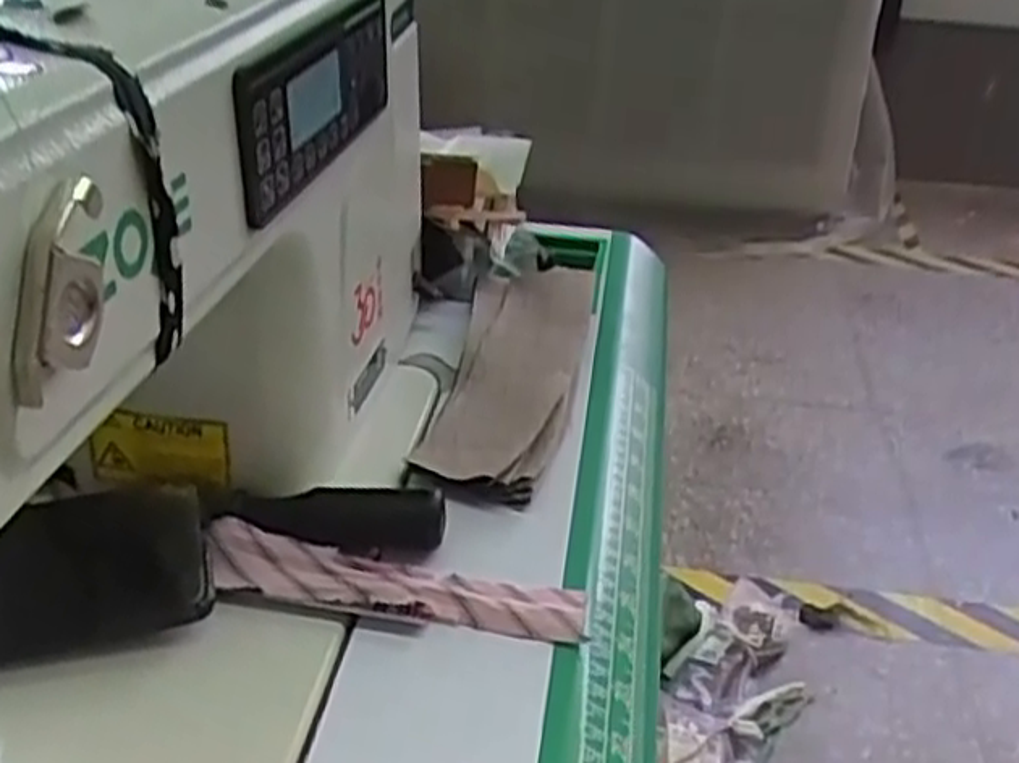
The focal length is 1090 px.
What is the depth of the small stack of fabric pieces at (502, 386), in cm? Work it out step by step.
Endpoints: (558, 266), (468, 493)
Actual span ~ 12.7 cm
Span in pixels = sqrt((558 - 468)**2 + (493 - 266)**2) = 244 px
Distance = focal length * actual span / span in pixels = 1090 * 12.7 / 244 = 56.7 cm
